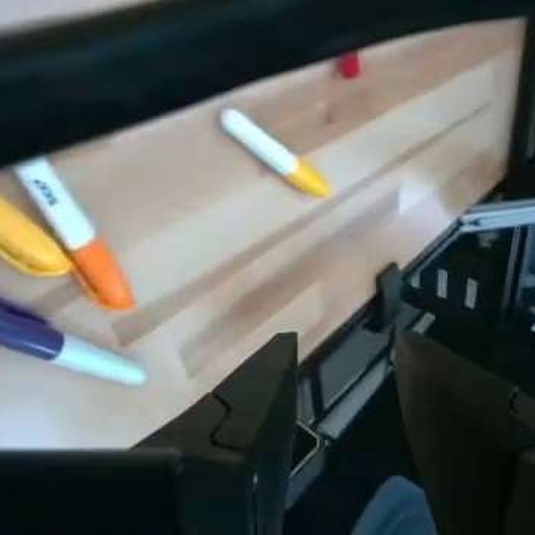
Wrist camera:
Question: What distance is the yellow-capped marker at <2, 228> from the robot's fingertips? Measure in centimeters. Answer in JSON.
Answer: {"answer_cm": 12.3}

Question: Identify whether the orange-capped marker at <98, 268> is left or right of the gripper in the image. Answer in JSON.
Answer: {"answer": "left"}

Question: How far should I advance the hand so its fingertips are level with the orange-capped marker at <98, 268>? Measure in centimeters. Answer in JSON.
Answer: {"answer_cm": 7.9}

